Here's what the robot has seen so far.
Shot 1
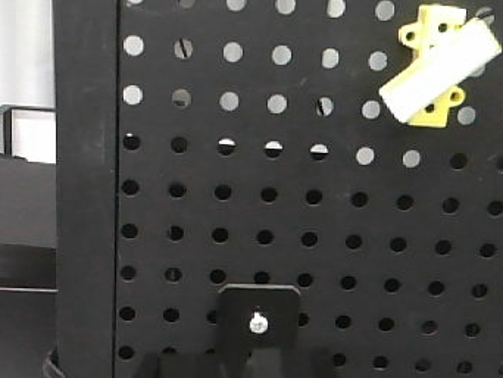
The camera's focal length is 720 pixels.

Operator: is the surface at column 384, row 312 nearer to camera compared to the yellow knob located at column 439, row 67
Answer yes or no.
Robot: no
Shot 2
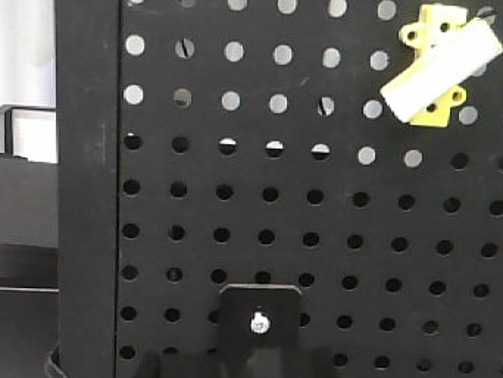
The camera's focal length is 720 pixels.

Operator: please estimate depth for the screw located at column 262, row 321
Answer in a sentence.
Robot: The distance from the camera to the screw located at column 262, row 321 is 25.8 cm.
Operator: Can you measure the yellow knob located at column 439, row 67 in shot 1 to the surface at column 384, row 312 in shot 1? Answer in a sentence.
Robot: The yellow knob located at column 439, row 67 in shot 1 and the surface at column 384, row 312 in shot 1 sit about 9.1 cm from each other.
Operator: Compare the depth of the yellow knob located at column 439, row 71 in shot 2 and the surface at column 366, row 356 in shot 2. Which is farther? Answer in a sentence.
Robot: Of the pair the yellow knob located at column 439, row 71 in shot 2 and the surface at column 366, row 356 in shot 2, the one farther out is the surface at column 366, row 356 in shot 2.
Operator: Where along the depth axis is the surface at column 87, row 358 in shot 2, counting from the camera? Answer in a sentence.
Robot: Looking through the camera, the surface at column 87, row 358 in shot 2 is about 26.1 cm away.
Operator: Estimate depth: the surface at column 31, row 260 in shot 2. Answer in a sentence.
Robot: The estimated depth of the surface at column 31, row 260 in shot 2 from the camera is 30.4 cm.
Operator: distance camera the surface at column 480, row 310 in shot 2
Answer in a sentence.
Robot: Along the camera's viewing axis, the surface at column 480, row 310 in shot 2 is 26.3 cm out.
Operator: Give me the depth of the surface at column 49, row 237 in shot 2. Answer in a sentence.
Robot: From the look of it, the surface at column 49, row 237 in shot 2 is 29.7 cm from the camera.
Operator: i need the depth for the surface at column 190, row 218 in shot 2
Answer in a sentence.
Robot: The range from the camera to the surface at column 190, row 218 in shot 2 is 24.9 cm.
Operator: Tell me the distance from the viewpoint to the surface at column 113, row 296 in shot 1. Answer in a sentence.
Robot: Seen from the camera, the surface at column 113, row 296 in shot 1 lies at a depth of 25.5 cm.
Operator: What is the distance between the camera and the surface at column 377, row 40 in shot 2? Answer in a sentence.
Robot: Along the camera's viewing axis, the surface at column 377, row 40 in shot 2 is 23.5 cm out.
